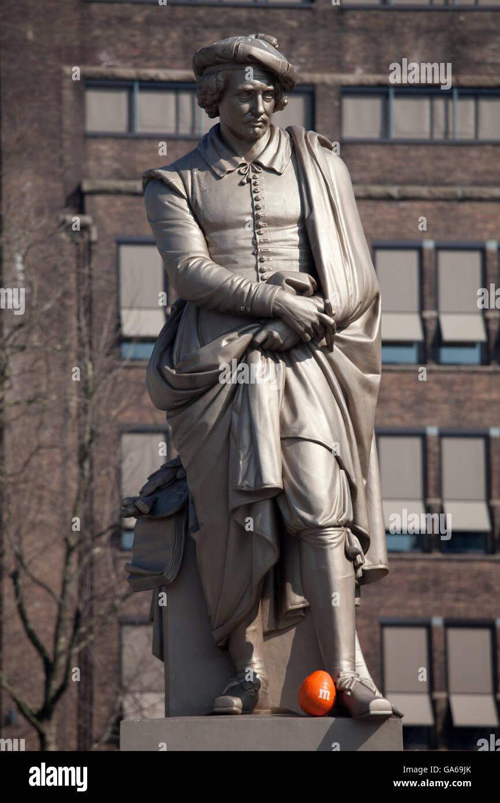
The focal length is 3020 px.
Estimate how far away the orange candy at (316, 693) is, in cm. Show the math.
Edge pixels: (316, 670), (316, 717)
Real size ≈ 21.4 cm
Size in pixels = 717 - 670 = 47 px
Depth = focal length × real size / size in pixels = 3020 × 21.4 / 47 = 1375.1 cm
